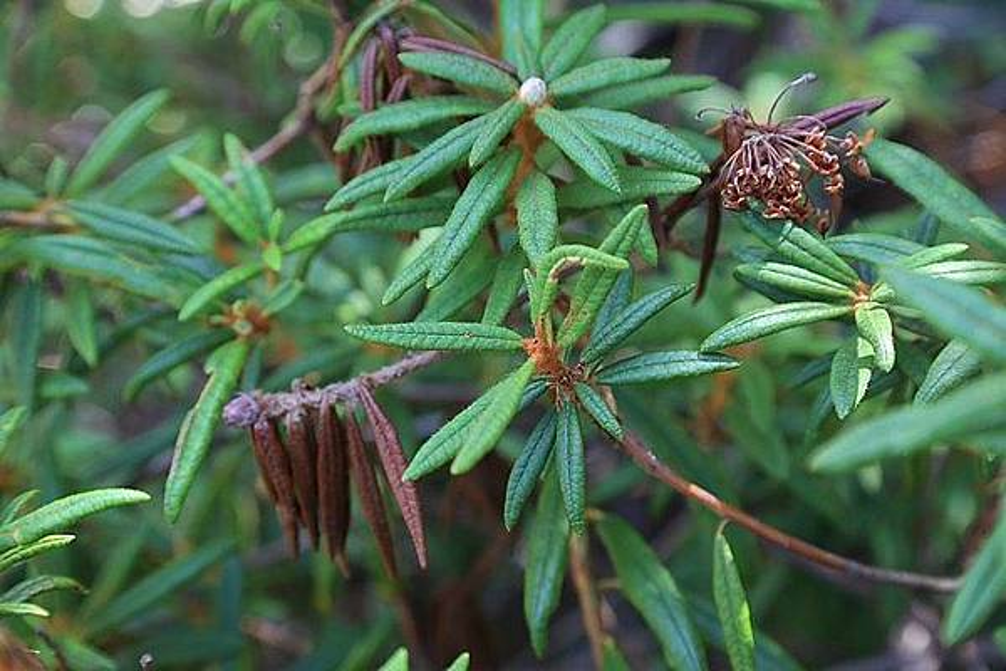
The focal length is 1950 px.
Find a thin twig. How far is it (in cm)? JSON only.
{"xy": [777, 534], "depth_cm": 40.0}
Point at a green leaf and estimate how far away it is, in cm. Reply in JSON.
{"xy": [203, 423], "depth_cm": 40.4}
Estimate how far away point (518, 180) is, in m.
0.403
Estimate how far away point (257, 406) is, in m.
0.397
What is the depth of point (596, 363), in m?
0.379
